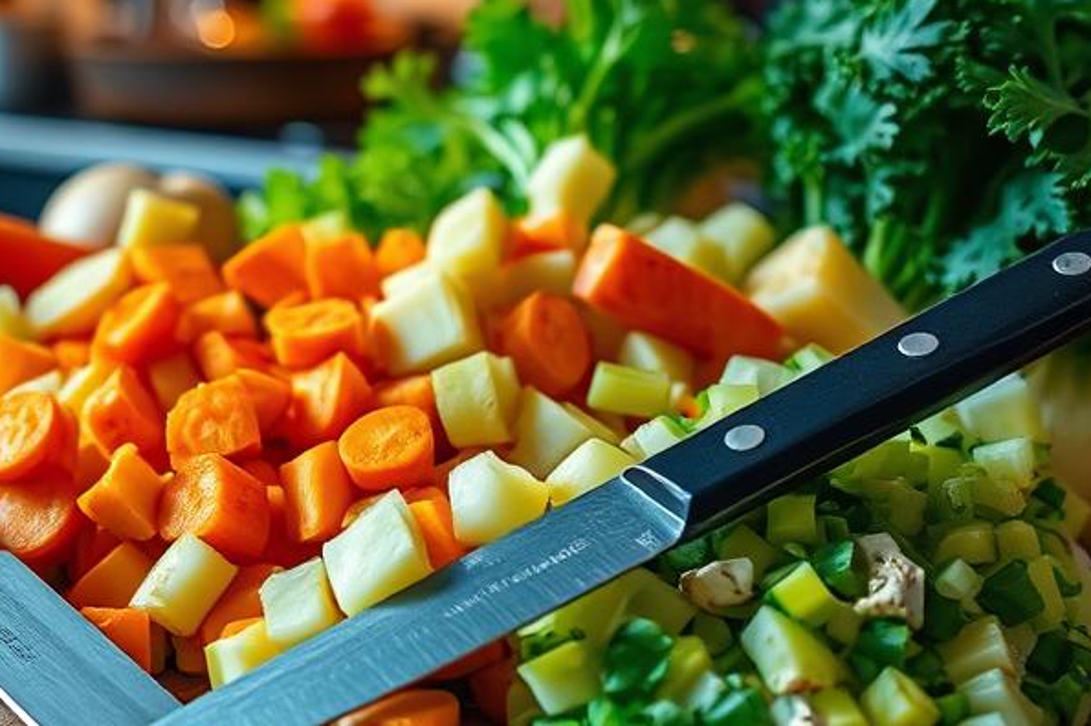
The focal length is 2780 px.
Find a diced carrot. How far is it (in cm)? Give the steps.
Location: (672, 299)
Edge pixels: (584, 257), (782, 349)
Span in the image = sqrt((782 - 584)^2 + (349 - 257)^2) = 218 px
Real span: about 5.8 cm
Depth = focal length * real span / span in the image = 2780 * 5.8 / 218 = 74.0 cm
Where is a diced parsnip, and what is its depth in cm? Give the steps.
Location: (822, 292)
Edge pixels: (760, 261), (893, 325)
Span in the image = sqrt((893 - 760)^2 + (325 - 261)^2) = 148 px
Real span: about 4.1 cm
Depth = focal length * real span / span in the image = 2780 * 4.1 / 148 = 77.0 cm
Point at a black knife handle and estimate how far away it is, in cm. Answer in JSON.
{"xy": [904, 374], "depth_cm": 66.2}
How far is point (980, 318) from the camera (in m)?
0.68
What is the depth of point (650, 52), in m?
0.85
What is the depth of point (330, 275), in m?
0.77
